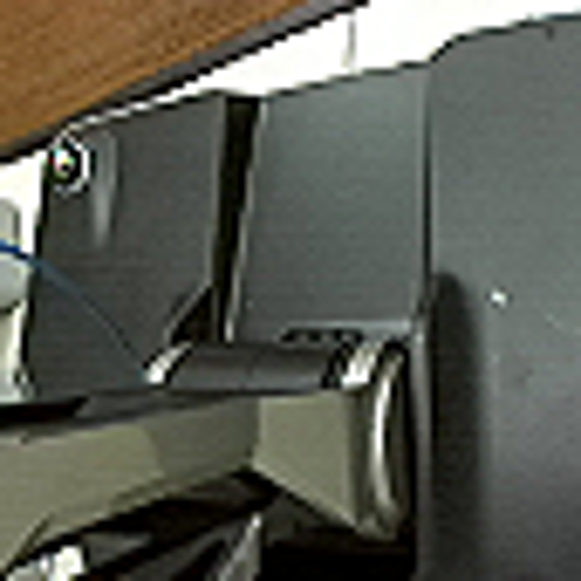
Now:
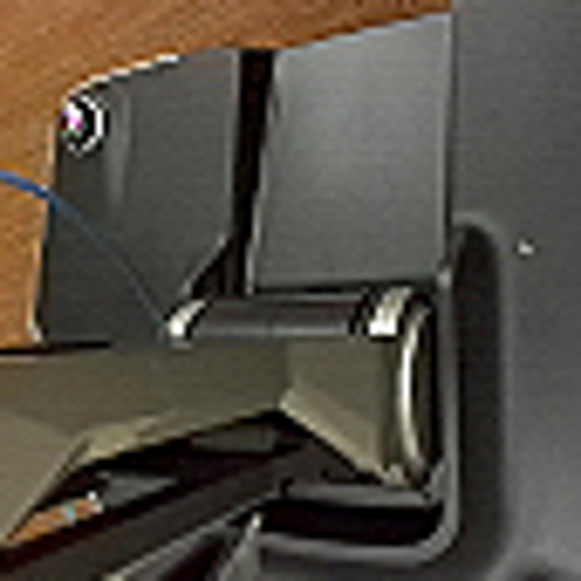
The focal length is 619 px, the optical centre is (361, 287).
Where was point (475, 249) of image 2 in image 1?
[448, 298]
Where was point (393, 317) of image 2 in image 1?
[365, 370]
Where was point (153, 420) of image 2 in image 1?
[120, 489]
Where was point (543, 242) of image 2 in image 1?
[515, 291]
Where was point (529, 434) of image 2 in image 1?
[503, 481]
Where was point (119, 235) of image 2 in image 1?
[104, 278]
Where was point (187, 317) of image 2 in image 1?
[167, 365]
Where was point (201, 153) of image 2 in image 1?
[185, 198]
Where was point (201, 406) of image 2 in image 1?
[170, 474]
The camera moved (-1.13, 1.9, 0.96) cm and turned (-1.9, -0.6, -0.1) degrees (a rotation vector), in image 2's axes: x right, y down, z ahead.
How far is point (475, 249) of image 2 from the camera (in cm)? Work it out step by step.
Match in image 1: (448, 298)
Lens distortion: small
With the camera's turn undone = (448, 298) rotated by (1.9, 0.6, 0.1) degrees = (455, 278)
Parallax in y = 278 - 249 = 29 px
Pixels from centre = 278 - 287 = -9 px
Depth = (focal length * move down - pixels from centre * move ahead) / parallax = (619 * 1.9 - (-9) * 0.96) / 29 = (1176.1 - (-8.64)) / 29 = 1184.74 / 29 = 40.9 cm
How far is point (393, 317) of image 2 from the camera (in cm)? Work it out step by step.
Match in image 1: (365, 370)
Lens distortion: small
With the camera's turn undone = (365, 370) rotated by (1.9, 0.6, 0.1) degrees = (371, 349)
Parallax in y = 349 - 317 = 32 px
Pixels from centre = 349 - 287 = 62 px
Depth = (focal length * move down - pixels from centre * move ahead) / parallax = (619 * 1.9 - 62 * 0.96) / 32 = (1176.1 - 59.52) / 32 = 1116.58 / 32 = 34.9 cm
